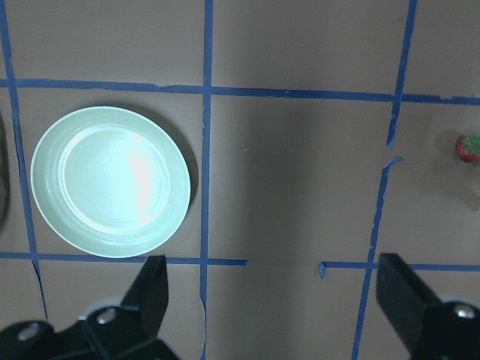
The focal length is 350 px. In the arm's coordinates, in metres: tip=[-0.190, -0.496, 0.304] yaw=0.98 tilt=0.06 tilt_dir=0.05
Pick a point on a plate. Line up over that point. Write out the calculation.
Plate: at (112, 180)
Spot straight below the gripper: (251, 148)
Error right in the picture ≈ -0.180 m
Error up in the picture ≈ -0.035 m
Picture right, in the arm's axes = (cos(yaw), sin(yaw)) = (cos(0.98), sin(0.98)) = (0.557, 0.830)
Picture up, in the arm's axes = (-sin(yaw), cos(yaw)) = (-0.830, 0.557)
Move = error right × picture right + error up × picture up = -0.180 × (0.557, 0.830) + (-0.035) × (-0.830, 0.557) = (-0.071, -0.169) m
Goal = tip + move = (-0.190, -0.496) + (-0.071, -0.169) = (-0.261, -0.665) m
Length of the move = √((-0.071)² + (-0.169)²) = 0.183 m
Lined up to begin with (within 0.02 m)? 0.183 ≥ 0.02, so no
